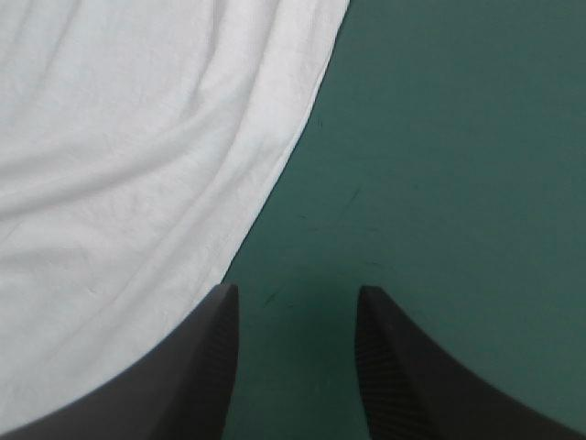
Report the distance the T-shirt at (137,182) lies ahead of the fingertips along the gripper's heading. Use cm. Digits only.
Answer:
18
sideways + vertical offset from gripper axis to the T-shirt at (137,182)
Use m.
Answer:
left by 0.10, down by 0.02
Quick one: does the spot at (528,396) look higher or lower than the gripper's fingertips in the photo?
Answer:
lower
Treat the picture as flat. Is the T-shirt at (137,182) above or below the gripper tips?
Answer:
above
